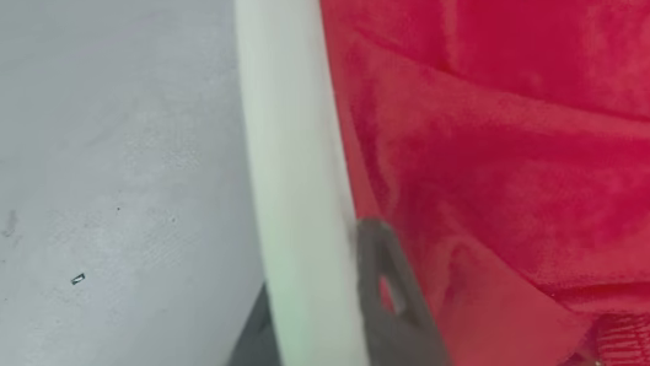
How far does pixel (44,7) lie from the point of view of this shot?
A: 0.43m
B: 0.23m
Answer:
A
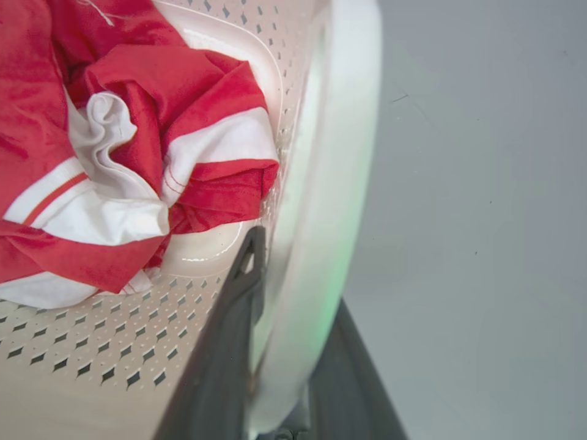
How far does pixel (538,237) lie from the point of view of this shot?
A: 0.34m
B: 0.20m
Answer:
A
